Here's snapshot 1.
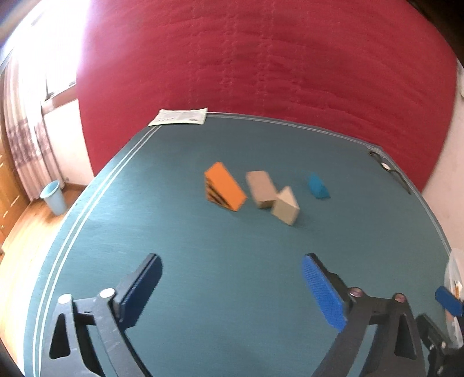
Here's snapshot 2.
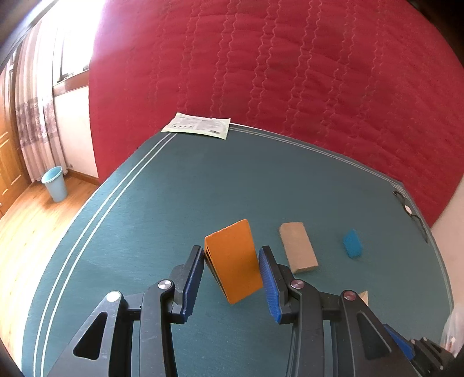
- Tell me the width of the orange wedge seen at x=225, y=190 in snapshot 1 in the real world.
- 1.6 in.
